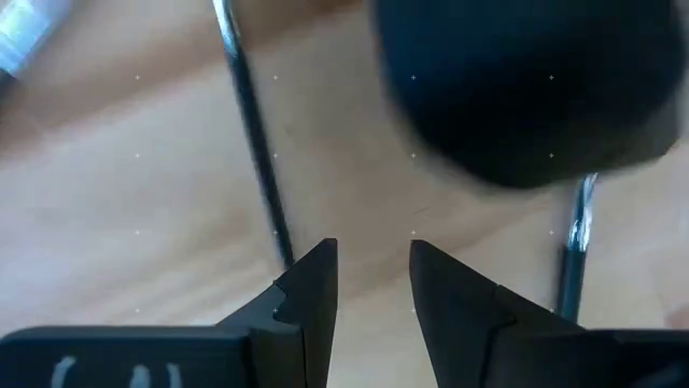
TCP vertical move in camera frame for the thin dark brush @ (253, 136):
up
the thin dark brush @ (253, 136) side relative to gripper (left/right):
left
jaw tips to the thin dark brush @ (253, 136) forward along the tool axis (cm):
3
